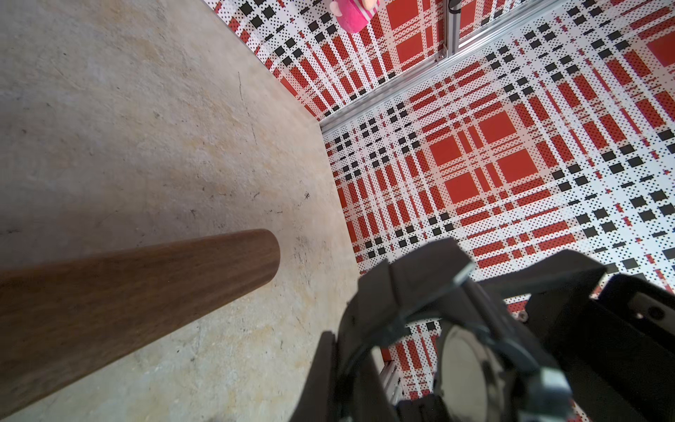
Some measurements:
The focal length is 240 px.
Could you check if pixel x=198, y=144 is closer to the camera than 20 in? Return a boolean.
true

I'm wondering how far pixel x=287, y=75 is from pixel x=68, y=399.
27 in

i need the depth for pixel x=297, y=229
18 in

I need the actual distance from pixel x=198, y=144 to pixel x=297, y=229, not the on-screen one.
8 in

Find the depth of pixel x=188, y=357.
8 in

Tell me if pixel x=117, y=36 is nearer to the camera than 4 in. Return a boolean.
false

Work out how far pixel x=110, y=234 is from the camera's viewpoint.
7 in

